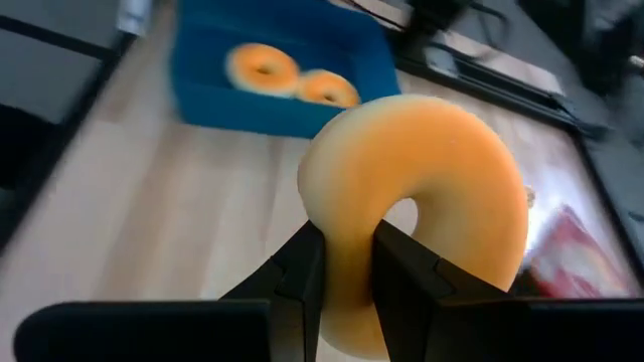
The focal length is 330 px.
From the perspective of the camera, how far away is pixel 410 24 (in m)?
0.488

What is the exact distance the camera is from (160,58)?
377mm

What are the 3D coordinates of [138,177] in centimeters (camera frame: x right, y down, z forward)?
(-16.8, -0.2, 30.0)

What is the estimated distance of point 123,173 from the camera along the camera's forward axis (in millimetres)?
296

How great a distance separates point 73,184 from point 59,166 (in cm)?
2.1

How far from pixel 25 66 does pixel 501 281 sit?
0.428 metres

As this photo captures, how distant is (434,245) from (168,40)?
414 mm

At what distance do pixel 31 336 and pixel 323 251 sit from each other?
6.2 centimetres

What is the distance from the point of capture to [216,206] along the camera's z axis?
311 millimetres

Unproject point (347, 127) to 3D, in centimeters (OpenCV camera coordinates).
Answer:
(0.7, -1.5, 9.2)

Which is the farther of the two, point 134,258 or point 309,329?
point 134,258

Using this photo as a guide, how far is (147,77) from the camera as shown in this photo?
358mm

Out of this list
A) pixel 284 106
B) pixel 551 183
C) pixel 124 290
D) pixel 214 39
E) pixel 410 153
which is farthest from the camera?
pixel 551 183

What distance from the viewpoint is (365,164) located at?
0.294 ft

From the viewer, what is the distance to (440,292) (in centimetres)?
6.1

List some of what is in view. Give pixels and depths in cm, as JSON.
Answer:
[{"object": "foam doughnut", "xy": [465, 206], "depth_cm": 9.7}]

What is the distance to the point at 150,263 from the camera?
0.876 feet

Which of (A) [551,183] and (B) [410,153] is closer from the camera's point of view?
(B) [410,153]
